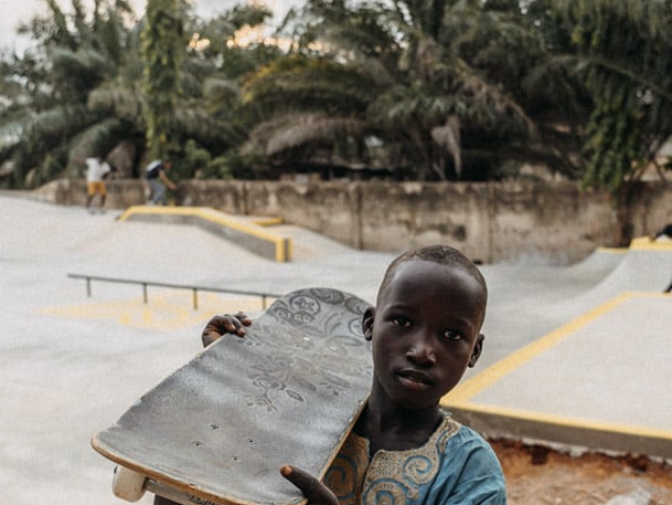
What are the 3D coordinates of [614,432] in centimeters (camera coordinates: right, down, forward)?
(164, 106, 505)

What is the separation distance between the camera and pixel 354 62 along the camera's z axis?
17583 mm

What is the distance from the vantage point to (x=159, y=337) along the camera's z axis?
10.3 m

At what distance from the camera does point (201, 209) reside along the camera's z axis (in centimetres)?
1900

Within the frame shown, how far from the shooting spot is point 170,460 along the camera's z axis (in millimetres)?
1171

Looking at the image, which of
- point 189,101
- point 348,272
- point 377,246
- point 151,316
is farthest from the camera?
point 189,101

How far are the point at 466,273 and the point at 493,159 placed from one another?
1747 centimetres

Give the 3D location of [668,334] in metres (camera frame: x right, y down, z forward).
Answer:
(2.73, 0.67, 7.09)

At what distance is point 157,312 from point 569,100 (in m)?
8.29

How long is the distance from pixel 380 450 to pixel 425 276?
0.98 feet

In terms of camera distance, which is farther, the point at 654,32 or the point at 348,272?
the point at 348,272

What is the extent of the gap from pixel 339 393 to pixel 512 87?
15.7 metres

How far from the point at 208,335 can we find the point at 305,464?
53 centimetres

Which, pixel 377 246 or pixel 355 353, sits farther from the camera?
pixel 377 246

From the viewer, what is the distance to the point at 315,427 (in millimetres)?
1351

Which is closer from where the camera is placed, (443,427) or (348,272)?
(443,427)

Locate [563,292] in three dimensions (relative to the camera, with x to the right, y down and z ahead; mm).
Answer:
(3493, 609, 13369)

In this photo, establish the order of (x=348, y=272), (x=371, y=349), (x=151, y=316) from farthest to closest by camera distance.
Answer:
(x=348, y=272) → (x=151, y=316) → (x=371, y=349)

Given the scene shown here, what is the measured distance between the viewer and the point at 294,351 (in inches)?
64.1

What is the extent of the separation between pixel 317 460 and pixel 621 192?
15.2m

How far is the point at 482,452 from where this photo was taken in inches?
53.6

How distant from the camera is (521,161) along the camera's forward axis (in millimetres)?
18088

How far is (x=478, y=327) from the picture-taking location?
4.44 ft
